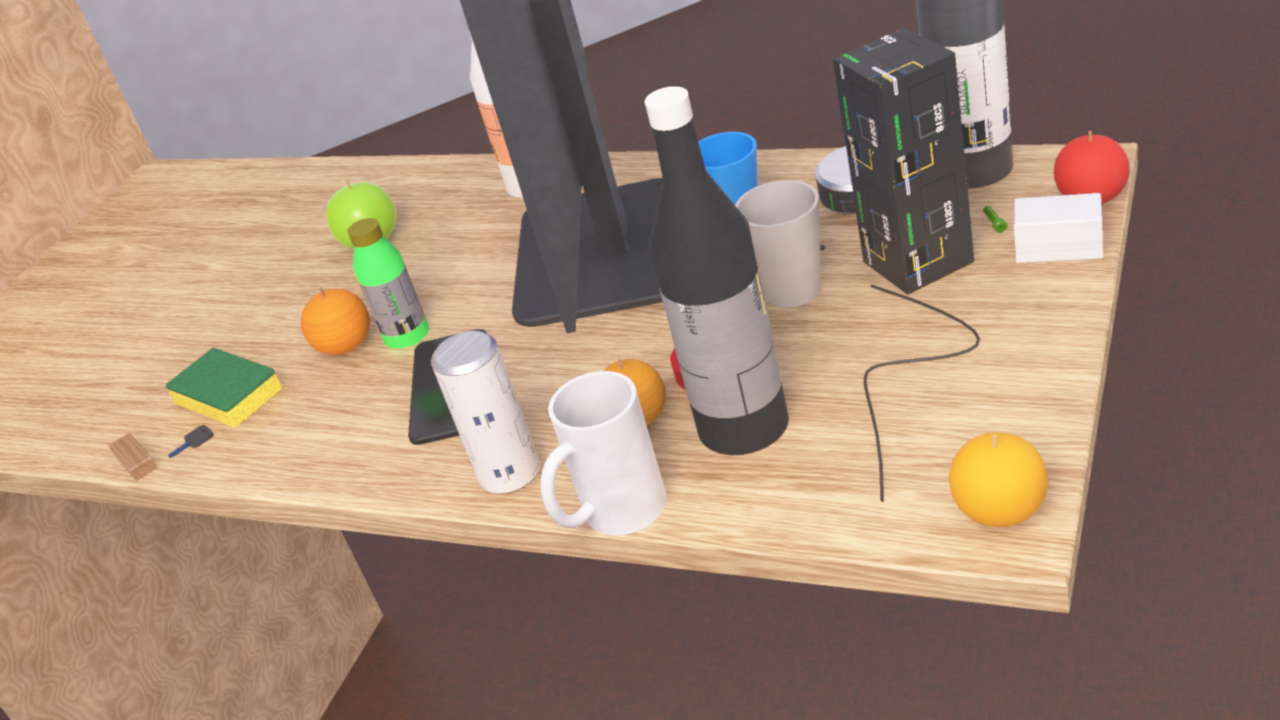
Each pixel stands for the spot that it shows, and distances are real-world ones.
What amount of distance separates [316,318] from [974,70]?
652 millimetres

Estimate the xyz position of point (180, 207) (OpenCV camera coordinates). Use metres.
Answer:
(-0.561, -0.186, 1.673)

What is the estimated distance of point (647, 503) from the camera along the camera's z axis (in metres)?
1.04

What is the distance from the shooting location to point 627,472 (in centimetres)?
101.7

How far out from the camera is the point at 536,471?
44.17 inches

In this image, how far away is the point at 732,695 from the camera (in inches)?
81.17

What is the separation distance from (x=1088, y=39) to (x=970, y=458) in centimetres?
274.5

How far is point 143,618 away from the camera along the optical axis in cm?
183.7

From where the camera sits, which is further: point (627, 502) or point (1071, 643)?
point (1071, 643)

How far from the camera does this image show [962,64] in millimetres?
1239

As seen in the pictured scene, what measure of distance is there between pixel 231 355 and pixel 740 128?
2279mm

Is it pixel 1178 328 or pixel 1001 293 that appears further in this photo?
pixel 1178 328

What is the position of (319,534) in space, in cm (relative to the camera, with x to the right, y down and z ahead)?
(-51.2, 27.9, 218.5)

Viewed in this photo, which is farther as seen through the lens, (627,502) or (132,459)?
(132,459)

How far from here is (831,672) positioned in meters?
2.05

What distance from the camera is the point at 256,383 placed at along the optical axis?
1.28 m

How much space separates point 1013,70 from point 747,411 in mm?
2555
